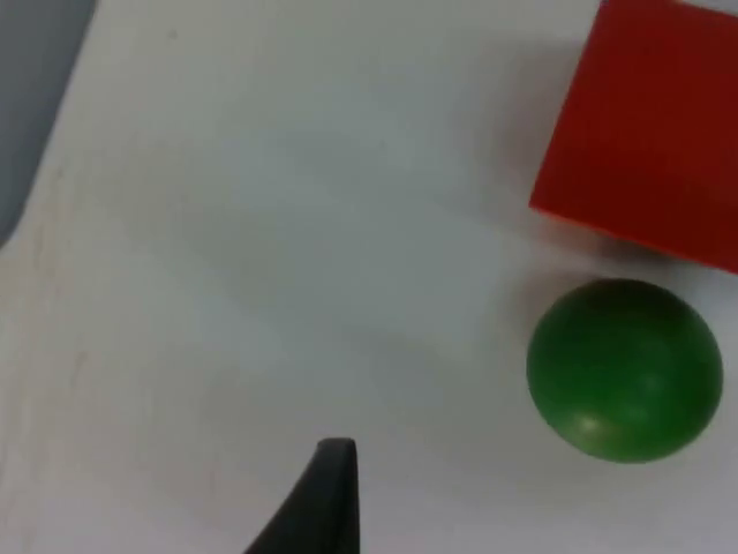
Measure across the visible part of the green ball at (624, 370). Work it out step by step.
Real size ~ 4.3 cm
Opposite edges: (624, 279), (624, 463)
Apparent size = 463 - 279 = 184 px
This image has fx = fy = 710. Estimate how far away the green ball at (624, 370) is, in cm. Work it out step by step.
Depth = focal length * real size / apparent size = 710 * 4.3 / 184 = 16.6 cm
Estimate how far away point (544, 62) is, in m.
0.201
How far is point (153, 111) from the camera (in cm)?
23.9
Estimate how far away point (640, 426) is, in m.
0.158
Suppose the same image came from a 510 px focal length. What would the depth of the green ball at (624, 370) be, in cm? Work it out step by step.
Depth = focal length * real size / apparent size = 510 * 4.3 / 184 = 11.9 cm
